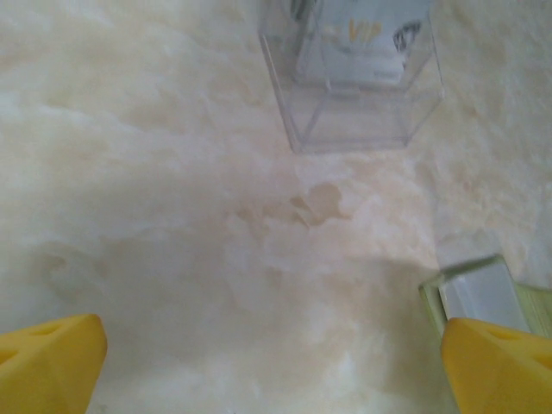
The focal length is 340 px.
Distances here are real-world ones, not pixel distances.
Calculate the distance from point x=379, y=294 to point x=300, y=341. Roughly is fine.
Approximately 6 cm
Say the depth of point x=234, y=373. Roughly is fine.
Approximately 16 cm
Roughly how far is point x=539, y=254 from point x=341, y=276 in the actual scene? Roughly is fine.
Approximately 22 cm
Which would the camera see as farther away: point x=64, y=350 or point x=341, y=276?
Point x=341, y=276
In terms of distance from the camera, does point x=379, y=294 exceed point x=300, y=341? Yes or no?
Yes
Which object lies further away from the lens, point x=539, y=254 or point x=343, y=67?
Point x=539, y=254
